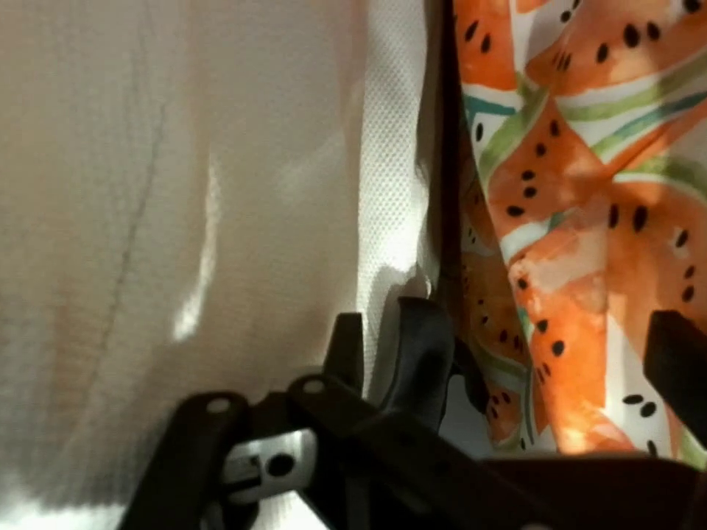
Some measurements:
the spot at <92, 462> further than 5 cm from cam
True or false?
true
Give me the range from the camera to the spot at <121, 126>. (Unit: cm) Round it. Leave out the unit.
11
What's the camera depth reading for the spot at <576, 296>? (Unit: cm) Round it. Leave out the unit.
18
what depth is the spot at <670, 120> at
(Unit: cm) Round it. Leave out the unit.
16
